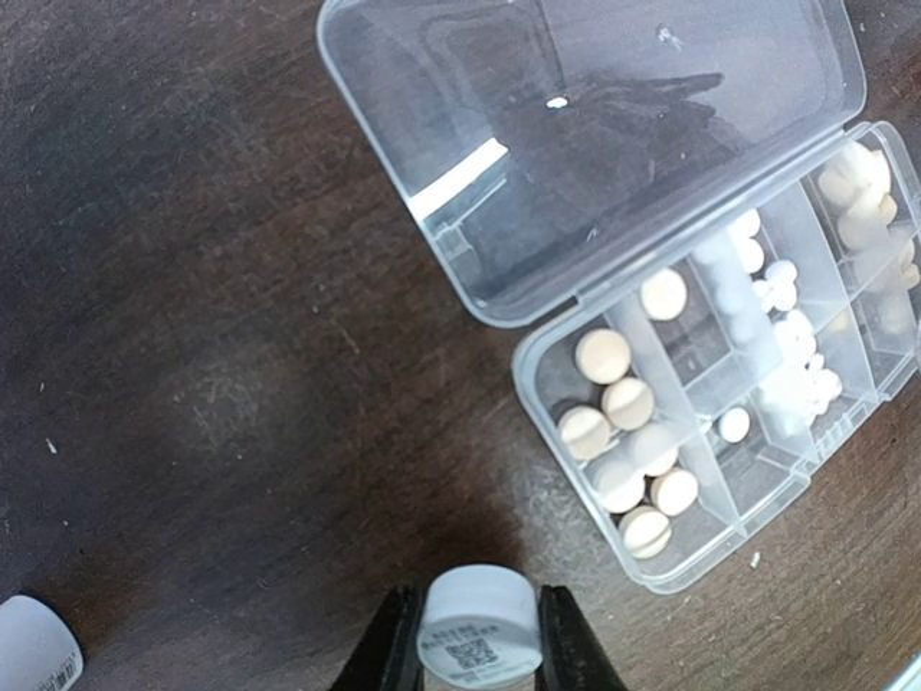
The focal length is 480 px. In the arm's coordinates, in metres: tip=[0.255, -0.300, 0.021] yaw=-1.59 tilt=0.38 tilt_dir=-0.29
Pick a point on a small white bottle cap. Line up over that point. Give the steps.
Small white bottle cap: at (478, 641)
Spot straight below the gripper: (477, 611)
Gap right in the image ≈ -0.001 m
Gap up in the image ≈ 0.004 m
Image right, in the arm's axes = (cos(yaw), sin(yaw)) = (cos(-1.59), sin(-1.59)) = (-0.019, -1.000)
Image up, in the arm's axes = (-sin(yaw), cos(yaw)) = (1.000, -0.019)
Move = gap right × image right + gap up × image up = -0.001 × (-0.019, -1.000) + 0.004 × (1.000, -0.019) = (0.004, 0.001) m
Goal = tip + move = (0.255, -0.300) + (0.004, 0.001) = (0.259, -0.299) m
Length of the move = √(0.004² + 0.001²) = 0.004 m
Lined up already (within 0.02 m)? 0.004 < 0.02, so yes
